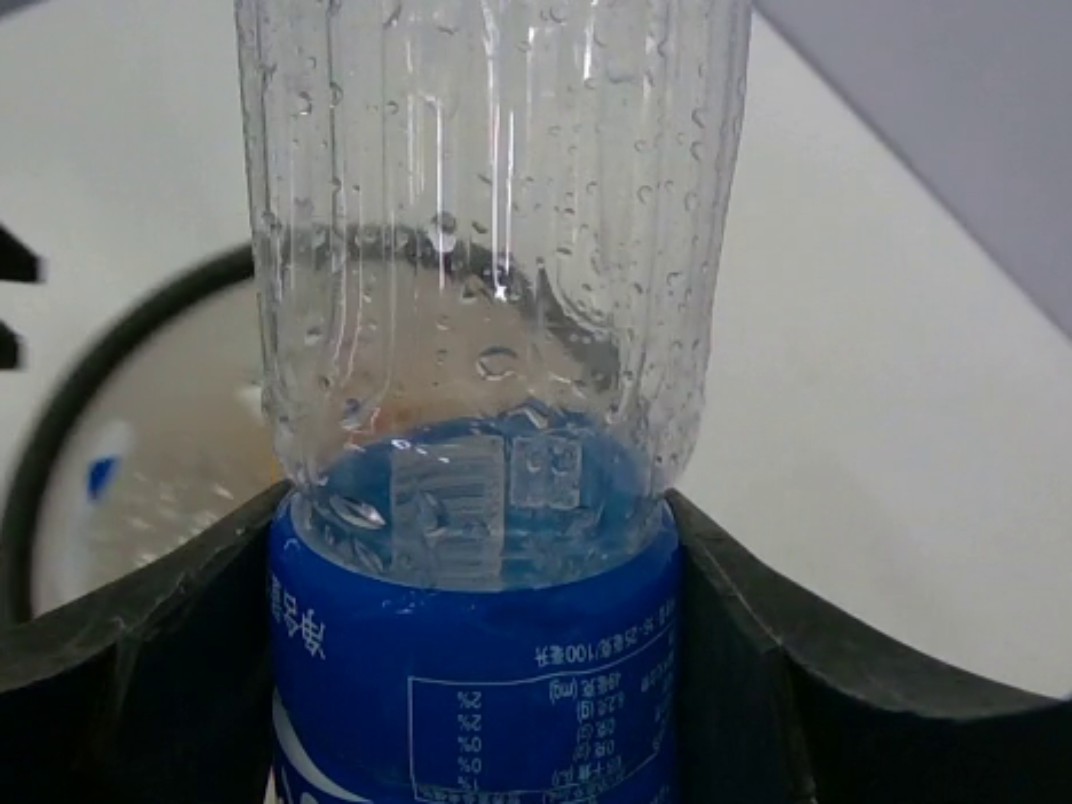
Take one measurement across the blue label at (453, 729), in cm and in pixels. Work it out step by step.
Actual span ≈ 5.0 cm
Endpoints: (279, 728), (670, 732)
Span in pixels = sqrt((670 - 279)^2 + (732 - 728)^2) = 391 px
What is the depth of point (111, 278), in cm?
59.4
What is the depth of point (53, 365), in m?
0.57
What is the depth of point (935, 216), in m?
0.57
